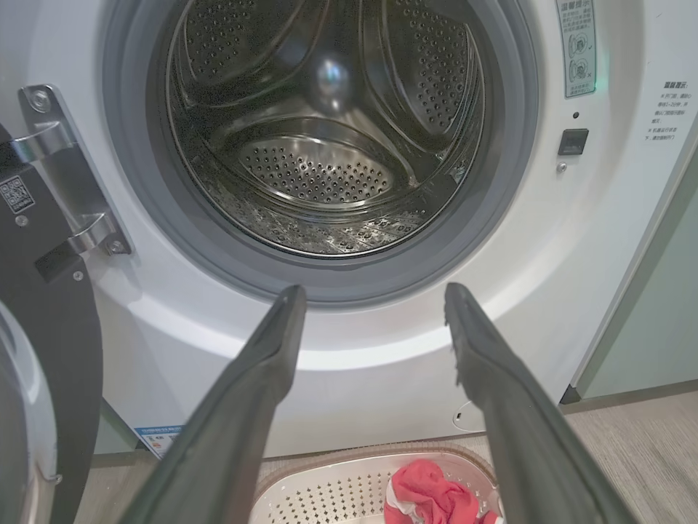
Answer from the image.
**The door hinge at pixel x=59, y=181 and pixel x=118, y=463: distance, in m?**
~0.554 metres

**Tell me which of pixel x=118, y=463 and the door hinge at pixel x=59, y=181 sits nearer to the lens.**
the door hinge at pixel x=59, y=181

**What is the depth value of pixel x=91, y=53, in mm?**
~243 millimetres

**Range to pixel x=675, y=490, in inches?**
~18.9 inches

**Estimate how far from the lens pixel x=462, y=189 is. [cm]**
~35.9 centimetres

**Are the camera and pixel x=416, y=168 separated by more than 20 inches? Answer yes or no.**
yes

